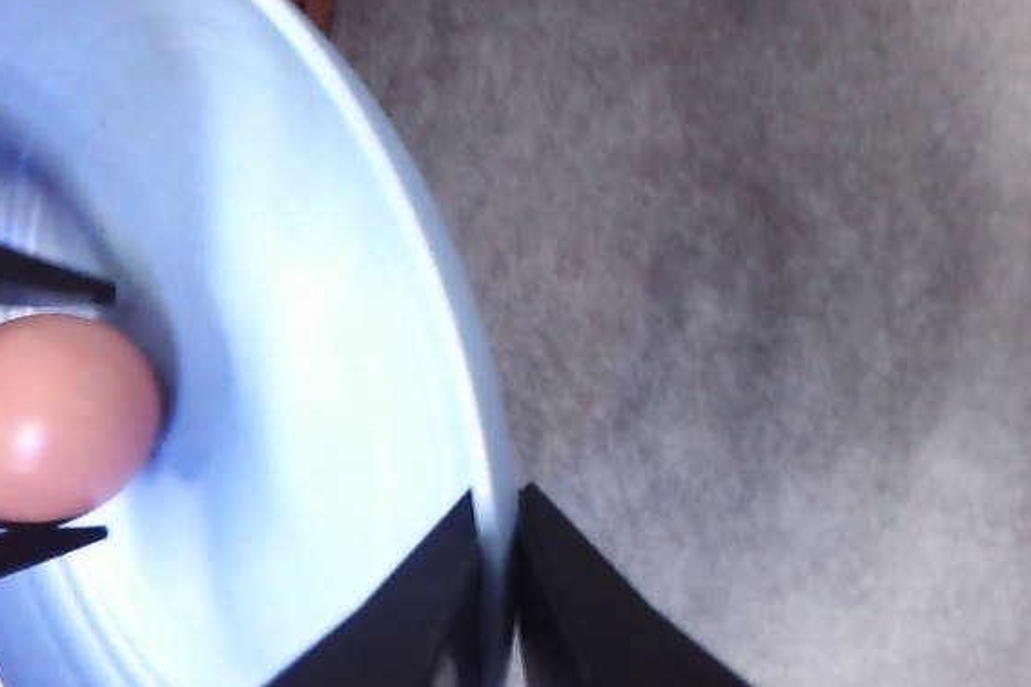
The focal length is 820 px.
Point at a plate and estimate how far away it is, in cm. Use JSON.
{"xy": [126, 112], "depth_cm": 17.1}
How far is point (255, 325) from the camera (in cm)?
17.0
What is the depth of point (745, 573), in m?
0.18
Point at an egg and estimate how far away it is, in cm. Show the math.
Location: (37, 421)
Opposite edges: (38, 314), (38, 522)
Size in pixels = 522 − 314 = 208 px
Actual size ≈ 4.4 cm
Depth = focal length × actual size / size in pixels = 820 × 4.4 / 208 = 17.3 cm
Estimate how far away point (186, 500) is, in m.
0.20
